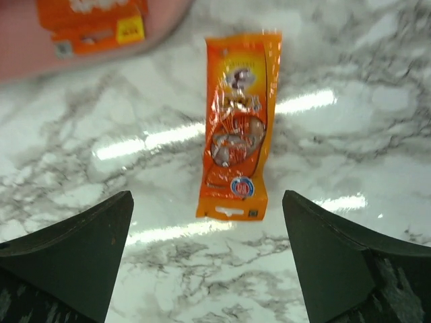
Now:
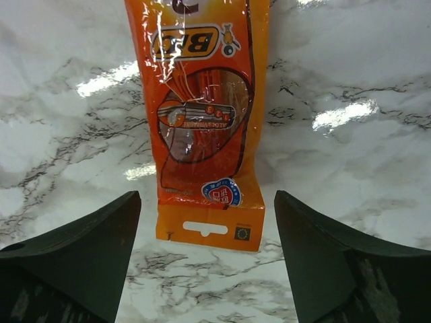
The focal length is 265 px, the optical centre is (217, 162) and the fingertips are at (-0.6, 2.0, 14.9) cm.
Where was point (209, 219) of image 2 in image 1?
[232, 205]
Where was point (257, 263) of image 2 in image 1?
[258, 255]
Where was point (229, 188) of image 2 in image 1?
[247, 184]
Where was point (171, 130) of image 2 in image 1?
[217, 148]
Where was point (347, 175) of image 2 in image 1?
[318, 188]
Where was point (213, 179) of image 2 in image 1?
[238, 178]
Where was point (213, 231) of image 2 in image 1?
[234, 212]
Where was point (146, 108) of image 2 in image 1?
[205, 135]
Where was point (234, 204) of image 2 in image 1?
[249, 195]
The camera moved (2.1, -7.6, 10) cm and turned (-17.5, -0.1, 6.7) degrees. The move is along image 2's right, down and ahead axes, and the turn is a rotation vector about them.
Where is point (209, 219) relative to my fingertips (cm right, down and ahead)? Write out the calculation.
Match in image 1: (232, 205)
Lens distortion: small
With the camera's turn undone = (232, 205) rotated by (17.5, 0.1, -6.7) degrees = (233, 122)
Shift in y = 122 − 219 = -97 px
Pixels from centre = 122 − 162 = -40 px
Depth = (focal length × move down − pixels from centre × move ahead) ÷ shift = (265 × (-7.6) − (-40) × 10) ÷ (-97) = (-2014 − (-400)) ÷ (-97) = -1614 ÷ (-97) = 16.6 cm
Right of the camera = (x − centre x) × depth ÷ focal length = (209 − 217) × 16.6 ÷ 265 = -0.5 cm
Down from the camera = (y − centre y) × depth ÷ focal length = (219 − 162) × 16.6 ÷ 265 = 3.6 cm
Offset = (right, down, depth) − fingertips = (-0.5, 3.6, 16.6) − (-0.6, 2.0, 14.9) = (0.1, 1.6, 1.7) cm
Would closing now pinch that exact spot? no
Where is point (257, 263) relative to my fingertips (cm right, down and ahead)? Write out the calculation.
Match in image 1: (258, 255)
Lens distortion: small
With the camera's turn undone = (258, 255) rotated by (17.5, 0.1, -6.7) degrees = (262, 166)
Shift in y = 166 − 263 = -97 px
Pixels from centre = 166 − 162 = 4 px
Depth = (focal length × move down − pixels from centre × move ahead) ÷ shift = (265 × (-7.6) − 4 × 10) ÷ (-97) = (-2014 − 40) ÷ (-97) = -2054 ÷ (-97) = 21.2 cm
Right of the camera = (x − centre x) × depth ÷ focal length = (257 − 217) × 21.2 ÷ 265 = 3.2 cm
Down from the camera = (y − centre y) × depth ÷ focal length = (263 − 162) × 21.2 ÷ 265 = 8.1 cm
Offset = (right, down, depth) − fingertips = (3.2, 8.1, 21.2) − (-0.6, 2.0, 14.9) = (3.8, 6.1, 6.3) cm
Would closing now pinch that exact spot? no
